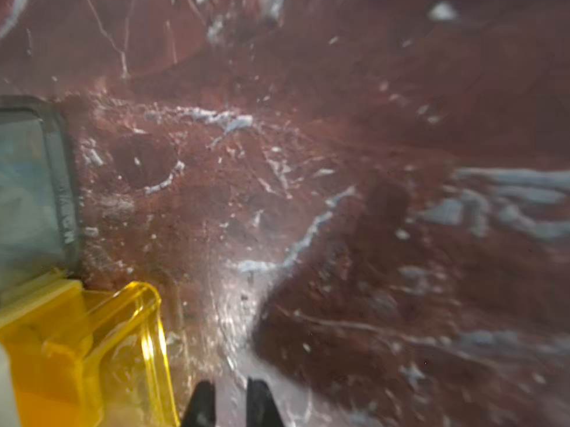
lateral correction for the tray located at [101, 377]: left
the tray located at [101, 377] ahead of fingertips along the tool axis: 1.0cm
